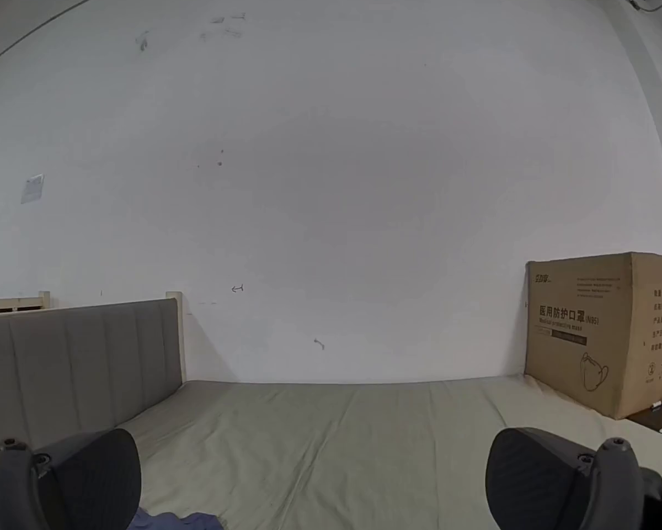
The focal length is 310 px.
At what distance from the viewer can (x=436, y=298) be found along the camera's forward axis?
1.228 meters

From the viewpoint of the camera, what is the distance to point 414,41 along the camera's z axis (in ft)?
4.248

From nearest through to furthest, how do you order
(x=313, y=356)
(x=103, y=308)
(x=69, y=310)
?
(x=69, y=310) < (x=103, y=308) < (x=313, y=356)

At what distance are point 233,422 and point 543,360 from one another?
1191 mm

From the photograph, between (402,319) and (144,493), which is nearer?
(144,493)

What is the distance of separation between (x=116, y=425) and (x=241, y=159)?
111.2 centimetres

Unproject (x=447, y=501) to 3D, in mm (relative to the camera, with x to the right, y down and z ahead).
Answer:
(220, 423, 440)

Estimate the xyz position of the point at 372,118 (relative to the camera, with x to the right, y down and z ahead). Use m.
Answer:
(0.186, -0.635, 1.272)

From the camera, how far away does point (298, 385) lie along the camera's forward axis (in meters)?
1.175

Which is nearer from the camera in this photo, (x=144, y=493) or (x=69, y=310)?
(x=144, y=493)

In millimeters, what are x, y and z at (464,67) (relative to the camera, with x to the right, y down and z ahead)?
(667, -981, 1281)

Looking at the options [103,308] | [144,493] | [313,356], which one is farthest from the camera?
[313,356]

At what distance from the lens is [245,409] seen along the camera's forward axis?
908 mm

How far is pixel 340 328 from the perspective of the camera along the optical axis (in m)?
1.226

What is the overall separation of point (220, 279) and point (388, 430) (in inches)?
34.32

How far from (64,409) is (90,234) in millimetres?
1081

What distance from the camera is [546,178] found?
1245mm

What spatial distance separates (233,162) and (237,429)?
1.049 metres

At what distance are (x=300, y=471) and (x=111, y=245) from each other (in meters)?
1.324

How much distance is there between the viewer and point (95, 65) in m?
1.328

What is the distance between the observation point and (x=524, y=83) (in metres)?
1.271

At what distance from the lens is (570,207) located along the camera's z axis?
1.235 meters

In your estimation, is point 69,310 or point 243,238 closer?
point 69,310
